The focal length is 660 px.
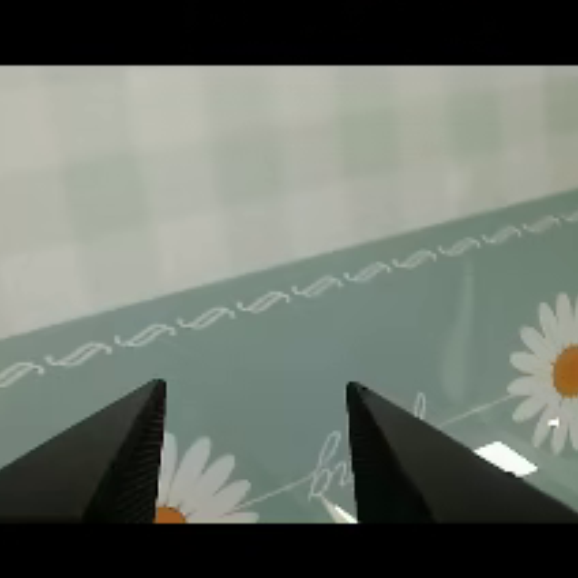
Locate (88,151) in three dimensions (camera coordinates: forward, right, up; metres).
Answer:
(0.327, -0.100, 0.069)

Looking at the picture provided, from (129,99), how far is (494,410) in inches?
12.08

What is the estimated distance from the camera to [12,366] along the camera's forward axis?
318mm

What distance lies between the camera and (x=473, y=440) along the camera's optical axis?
442mm

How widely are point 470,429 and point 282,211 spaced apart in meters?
0.198

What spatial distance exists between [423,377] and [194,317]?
0.158 metres

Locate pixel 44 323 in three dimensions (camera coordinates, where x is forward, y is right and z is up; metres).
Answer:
(0.324, -0.122, -0.017)

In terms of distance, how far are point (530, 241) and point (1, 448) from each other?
351 mm

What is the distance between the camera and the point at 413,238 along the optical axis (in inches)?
16.19

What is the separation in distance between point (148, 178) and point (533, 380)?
0.972 ft

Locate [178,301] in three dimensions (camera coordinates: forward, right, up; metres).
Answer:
(0.352, -0.060, -0.007)

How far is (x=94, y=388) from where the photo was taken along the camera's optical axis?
1.101 feet

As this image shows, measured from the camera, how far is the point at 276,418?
381 mm

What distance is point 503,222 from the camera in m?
0.439

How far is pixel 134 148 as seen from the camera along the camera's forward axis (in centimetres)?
33.7

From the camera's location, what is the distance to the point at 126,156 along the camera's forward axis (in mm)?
335

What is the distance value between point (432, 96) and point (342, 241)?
0.108 meters

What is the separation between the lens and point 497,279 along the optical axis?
0.441 meters
